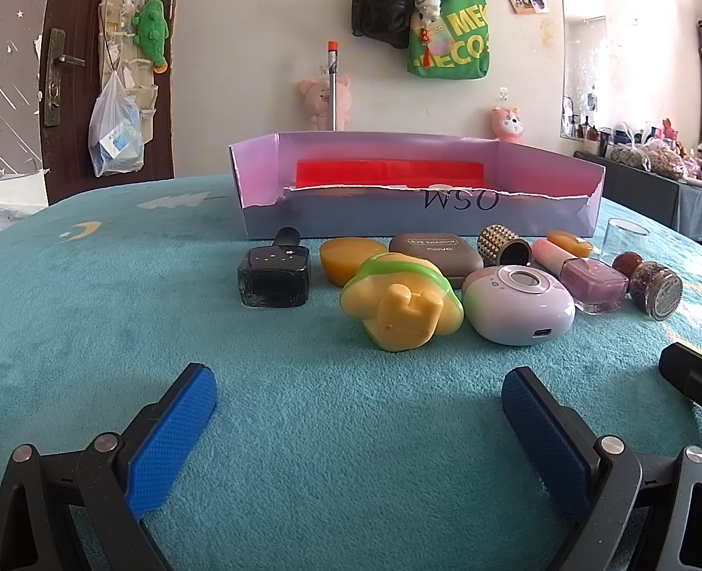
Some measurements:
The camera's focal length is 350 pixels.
Between the lilac cardboard tray @ (417, 209) and the teal plush-covered desk @ (79, 339), which is at greater depth? Format: JSON
Answer:
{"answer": "lilac cardboard tray"}
i need the depth for the spot at (552, 157)
Measure in millimeters. Roughly is fine. Format: JSON
Answer:
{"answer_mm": 316}
distance camera the spot at (399, 333)
Measure in millimeters. Roughly is fine. Format: JSON
Answer:
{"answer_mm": 122}
